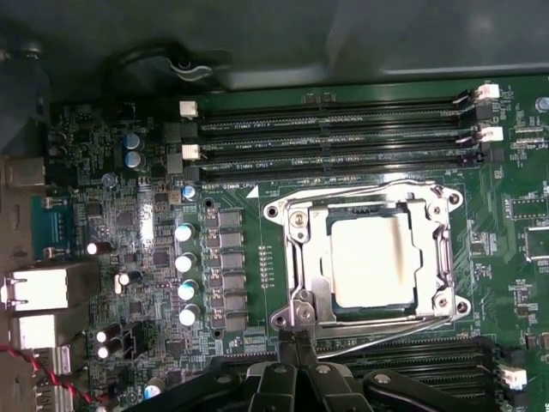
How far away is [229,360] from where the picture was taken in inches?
6.73

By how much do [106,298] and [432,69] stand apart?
7.92 inches

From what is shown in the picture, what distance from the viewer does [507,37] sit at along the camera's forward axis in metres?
0.141

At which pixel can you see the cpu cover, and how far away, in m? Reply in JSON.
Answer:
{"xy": [437, 257], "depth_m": 0.169}

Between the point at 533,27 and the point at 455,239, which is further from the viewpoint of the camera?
the point at 455,239

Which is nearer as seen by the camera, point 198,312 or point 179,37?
point 179,37

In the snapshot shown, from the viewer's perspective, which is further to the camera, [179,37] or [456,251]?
[456,251]

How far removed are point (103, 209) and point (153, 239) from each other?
0.100 ft

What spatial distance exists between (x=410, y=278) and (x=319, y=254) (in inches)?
1.83

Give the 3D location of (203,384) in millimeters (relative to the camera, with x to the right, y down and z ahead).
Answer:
(-21, 51, 98)

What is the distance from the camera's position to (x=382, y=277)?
6.53 inches

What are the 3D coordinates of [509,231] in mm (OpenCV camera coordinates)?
(123, 11, 176)

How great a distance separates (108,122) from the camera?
17.2 centimetres

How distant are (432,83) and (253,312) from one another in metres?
0.150

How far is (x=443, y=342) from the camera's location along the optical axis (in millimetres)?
171

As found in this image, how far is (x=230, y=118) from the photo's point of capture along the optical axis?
6.69 inches

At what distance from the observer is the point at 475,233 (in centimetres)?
17.5

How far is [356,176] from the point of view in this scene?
17.3 cm
